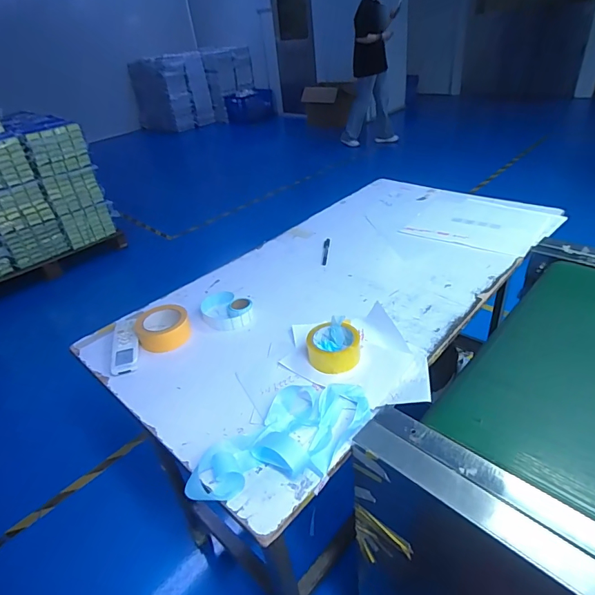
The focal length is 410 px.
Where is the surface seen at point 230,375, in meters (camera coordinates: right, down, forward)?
(-0.129, 0.149, 0.791)

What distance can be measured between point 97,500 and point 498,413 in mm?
1422

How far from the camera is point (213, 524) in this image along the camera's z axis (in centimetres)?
114.2

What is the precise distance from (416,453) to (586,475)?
0.702ft

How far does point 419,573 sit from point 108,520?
1049mm

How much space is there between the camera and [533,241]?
1.067 metres

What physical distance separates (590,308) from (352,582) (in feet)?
2.772

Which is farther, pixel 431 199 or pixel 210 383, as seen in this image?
pixel 431 199

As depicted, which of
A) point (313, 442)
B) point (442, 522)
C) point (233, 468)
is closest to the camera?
point (233, 468)

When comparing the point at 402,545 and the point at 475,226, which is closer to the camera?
the point at 402,545

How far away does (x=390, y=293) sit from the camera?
3.153ft

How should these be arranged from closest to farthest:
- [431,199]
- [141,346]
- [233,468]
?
[233,468] < [141,346] < [431,199]

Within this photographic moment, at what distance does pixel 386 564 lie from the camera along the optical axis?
3.357ft

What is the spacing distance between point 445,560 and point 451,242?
0.797m

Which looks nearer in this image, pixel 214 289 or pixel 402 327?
pixel 402 327

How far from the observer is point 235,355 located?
2.736ft

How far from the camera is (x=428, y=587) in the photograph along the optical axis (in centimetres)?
99.1

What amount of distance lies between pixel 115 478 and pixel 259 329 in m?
1.042

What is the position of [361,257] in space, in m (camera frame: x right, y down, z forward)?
(0.171, -0.108, 1.108)

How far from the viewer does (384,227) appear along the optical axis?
4.058 ft

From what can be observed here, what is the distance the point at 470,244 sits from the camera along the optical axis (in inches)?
43.53

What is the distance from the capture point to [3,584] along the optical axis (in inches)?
49.79

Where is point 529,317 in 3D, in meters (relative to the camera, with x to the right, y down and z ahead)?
(0.480, 0.042, 0.854)
